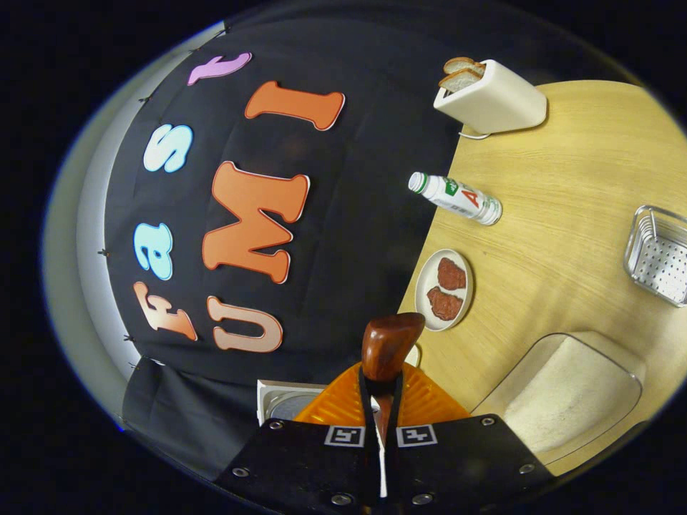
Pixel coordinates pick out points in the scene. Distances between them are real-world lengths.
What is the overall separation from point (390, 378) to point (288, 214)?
2.083 feet

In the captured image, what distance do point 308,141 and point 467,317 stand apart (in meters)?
0.681

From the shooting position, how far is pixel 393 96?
1.839ft

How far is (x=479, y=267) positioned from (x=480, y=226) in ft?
0.355

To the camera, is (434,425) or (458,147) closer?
(434,425)

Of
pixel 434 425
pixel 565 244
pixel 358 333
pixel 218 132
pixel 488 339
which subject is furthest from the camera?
pixel 358 333

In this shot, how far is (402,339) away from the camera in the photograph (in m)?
0.101

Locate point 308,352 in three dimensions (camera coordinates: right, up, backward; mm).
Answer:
(-162, -455, -893)

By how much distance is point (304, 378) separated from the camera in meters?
0.928

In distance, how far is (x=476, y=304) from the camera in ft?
1.341

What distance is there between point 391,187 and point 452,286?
0.394 meters

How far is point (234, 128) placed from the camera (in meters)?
0.553

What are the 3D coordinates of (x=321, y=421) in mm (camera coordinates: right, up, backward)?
(-12, -75, -70)

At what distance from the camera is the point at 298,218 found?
680 mm

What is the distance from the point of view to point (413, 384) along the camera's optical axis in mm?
100

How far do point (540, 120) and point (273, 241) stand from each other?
773mm

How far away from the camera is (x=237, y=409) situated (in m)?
0.746

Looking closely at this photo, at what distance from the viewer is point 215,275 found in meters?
0.706

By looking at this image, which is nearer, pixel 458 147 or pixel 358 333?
pixel 458 147

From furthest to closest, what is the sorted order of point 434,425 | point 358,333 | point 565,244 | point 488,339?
point 358,333 > point 488,339 > point 565,244 > point 434,425

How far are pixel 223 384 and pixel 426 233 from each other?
1.219 metres

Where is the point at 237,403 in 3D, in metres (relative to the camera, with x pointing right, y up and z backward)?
(-0.534, -0.757, -0.784)

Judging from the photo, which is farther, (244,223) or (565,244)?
(244,223)
